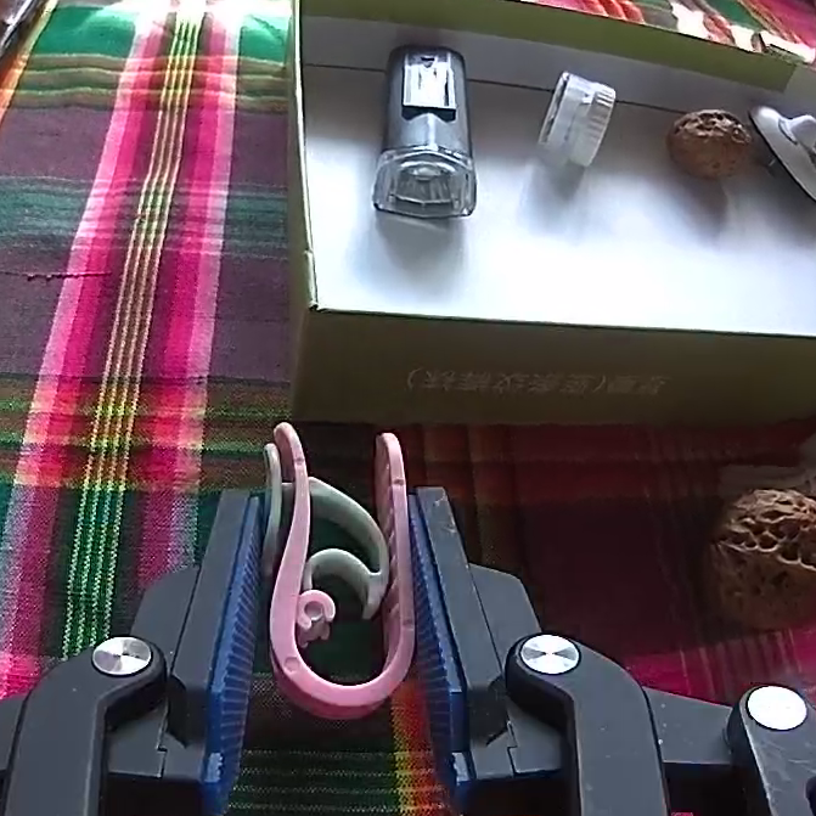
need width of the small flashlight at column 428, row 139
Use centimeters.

2.3 centimeters

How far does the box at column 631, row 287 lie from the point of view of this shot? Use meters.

0.199 meters

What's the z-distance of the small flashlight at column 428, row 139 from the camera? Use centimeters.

19.3 centimeters

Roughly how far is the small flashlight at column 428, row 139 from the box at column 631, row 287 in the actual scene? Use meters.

0.070 meters

